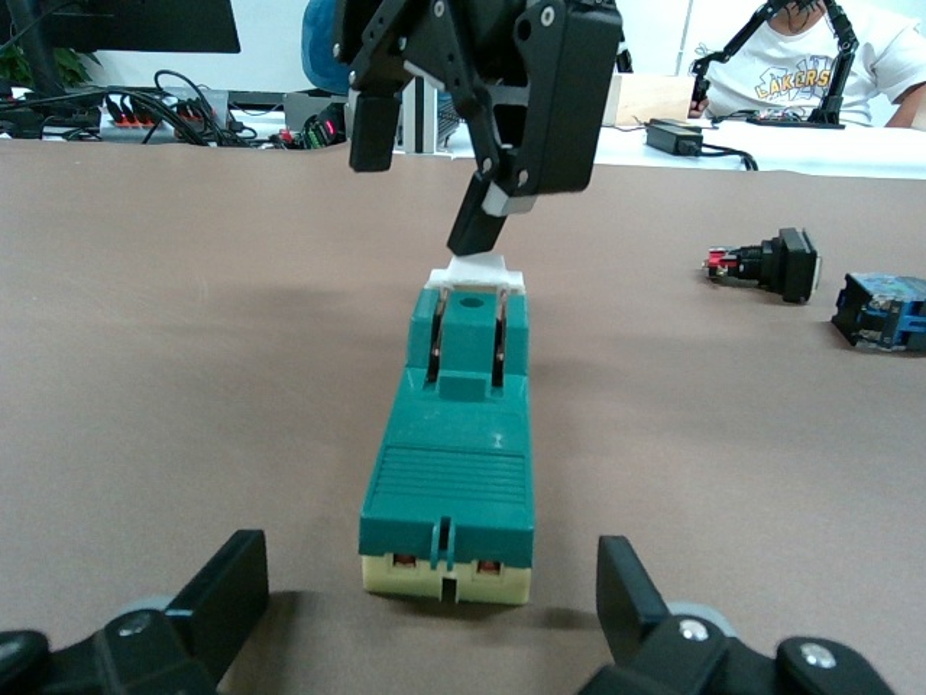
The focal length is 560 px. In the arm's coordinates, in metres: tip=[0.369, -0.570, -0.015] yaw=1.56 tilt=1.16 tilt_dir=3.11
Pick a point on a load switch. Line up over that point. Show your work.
Load switch: pixel (449, 464)
Going straight down, the gripper lands at: (432, 565)
Offset right in the image ≈ 0.004 m
Offset up in the image ≈ 0.003 m
Image right, in the arm's axes = (cos(yaw), sin(yaw)) = (cos(1.56), sin(1.56)) = (0.011, 1.000)
Image up, in the arm's axes = (-sin(yaw), cos(yaw)) = (-1.000, 0.011)
Move = offset right * image right + offset up * image up = 0.004 * (0.011, 1.000) + 0.003 * (-1.000, 0.011) = (-0.003, 0.004) m
New position = tip + move = (0.369, -0.570) + (-0.003, 0.004) = (0.366, -0.566) m
Length of the move = sqrt((-0.003)^2 + 0.004^2) = 0.005 m
Lined up already (within 0.02 m)? 0.005 < 0.02, so yes
